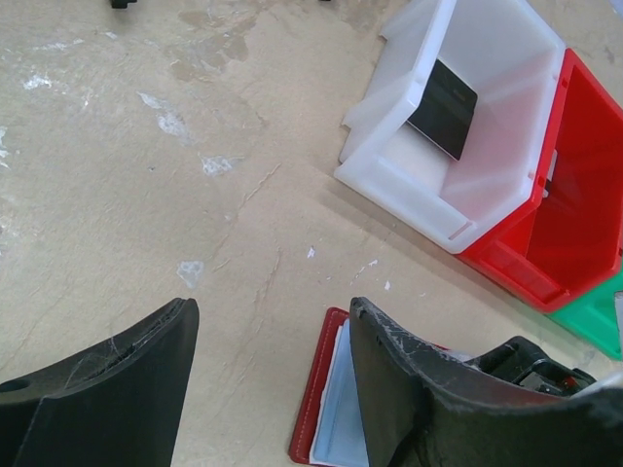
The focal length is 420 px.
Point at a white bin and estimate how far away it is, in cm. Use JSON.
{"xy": [437, 31], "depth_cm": 25.7}
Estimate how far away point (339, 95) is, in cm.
31.7
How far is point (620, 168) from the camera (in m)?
0.358
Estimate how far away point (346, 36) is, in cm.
32.5
